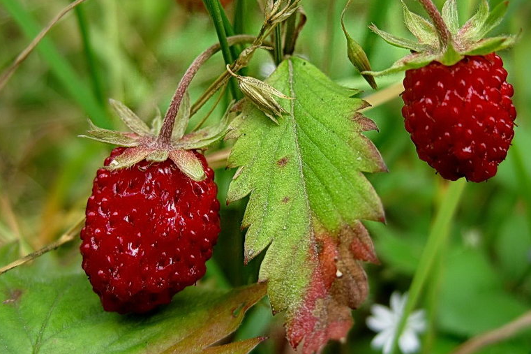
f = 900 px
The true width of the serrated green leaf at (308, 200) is 0.013 m.
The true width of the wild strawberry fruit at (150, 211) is 0.012 m.
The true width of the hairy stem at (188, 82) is 0.001 m.
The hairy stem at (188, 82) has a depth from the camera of 0.081 m.
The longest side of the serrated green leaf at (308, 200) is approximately 0.025 m.
